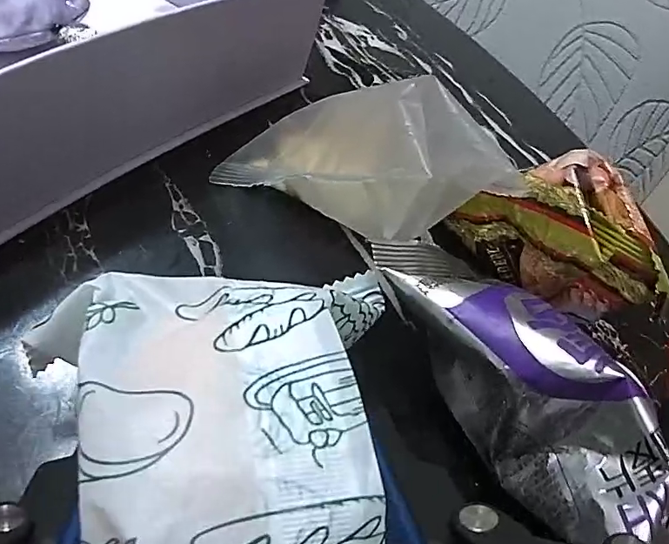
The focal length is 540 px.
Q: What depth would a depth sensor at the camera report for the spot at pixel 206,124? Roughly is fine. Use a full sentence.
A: As far as I can tell, the spot at pixel 206,124 is 197 millimetres from the camera.
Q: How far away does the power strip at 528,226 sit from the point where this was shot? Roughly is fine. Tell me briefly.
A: I don't see a power strip.
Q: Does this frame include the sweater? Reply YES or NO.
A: NO
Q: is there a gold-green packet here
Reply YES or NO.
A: YES
